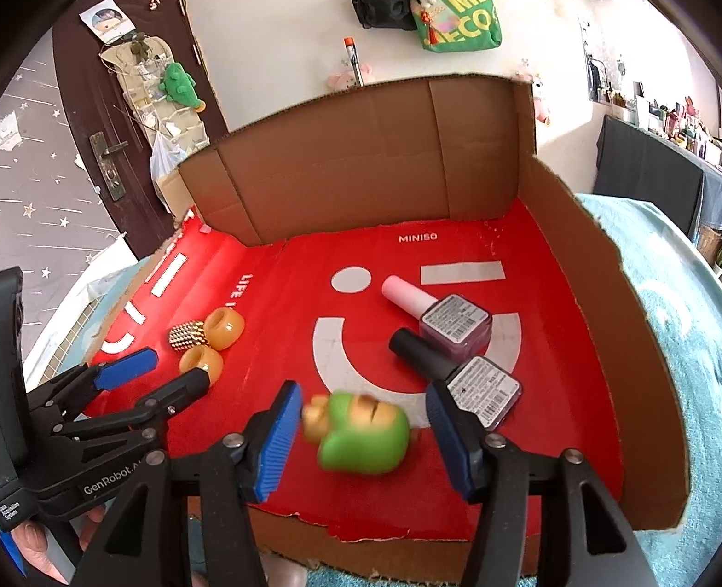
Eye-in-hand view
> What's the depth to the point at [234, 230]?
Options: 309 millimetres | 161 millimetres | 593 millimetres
309 millimetres
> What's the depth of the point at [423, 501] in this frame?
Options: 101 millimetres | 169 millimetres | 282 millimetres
101 millimetres
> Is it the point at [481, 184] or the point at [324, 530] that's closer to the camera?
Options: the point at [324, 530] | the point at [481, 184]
the point at [324, 530]
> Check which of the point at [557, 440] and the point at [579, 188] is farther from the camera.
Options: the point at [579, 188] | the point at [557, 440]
the point at [579, 188]
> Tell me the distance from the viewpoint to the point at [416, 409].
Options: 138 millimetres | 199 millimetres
138 millimetres
